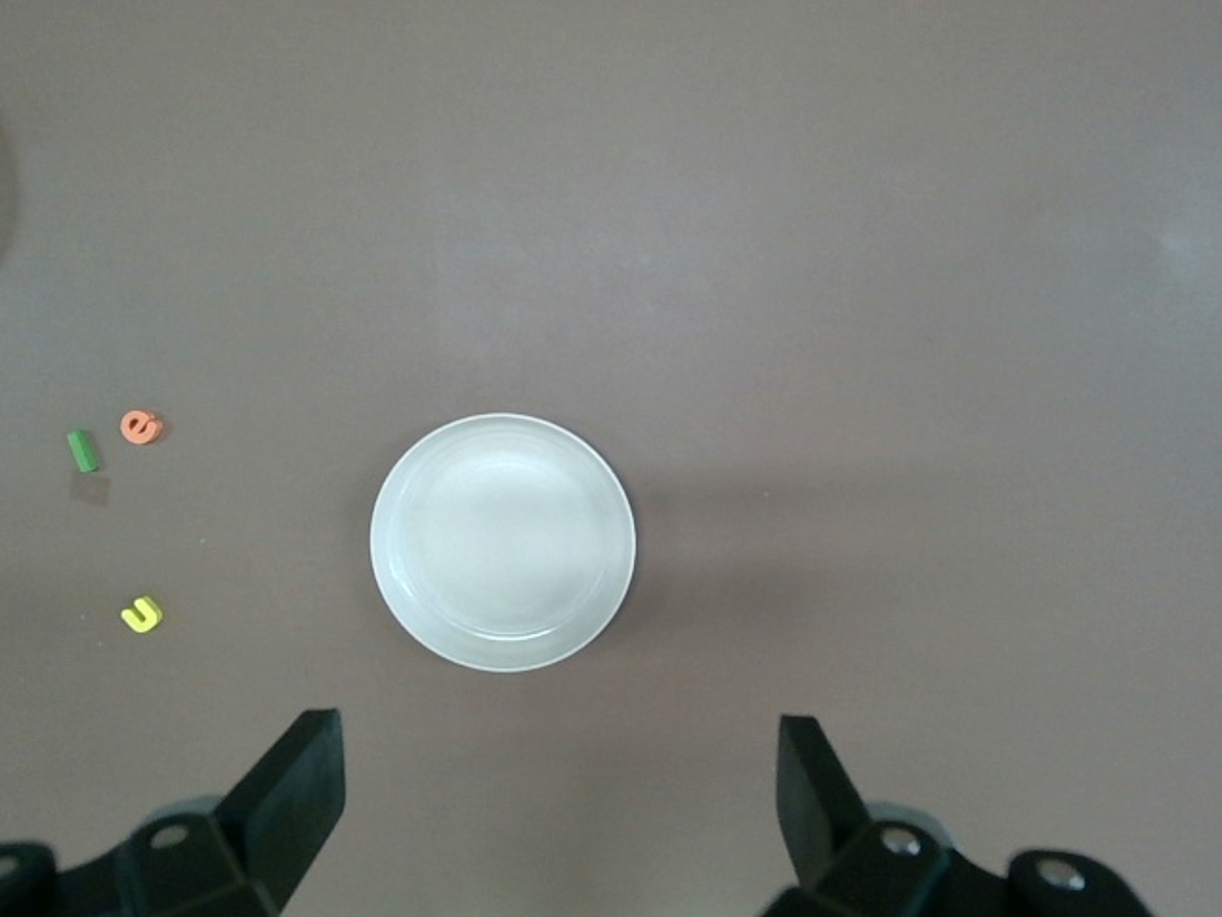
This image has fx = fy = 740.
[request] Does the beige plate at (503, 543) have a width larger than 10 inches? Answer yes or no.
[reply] no
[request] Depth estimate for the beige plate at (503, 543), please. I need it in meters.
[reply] approx. 0.572 meters
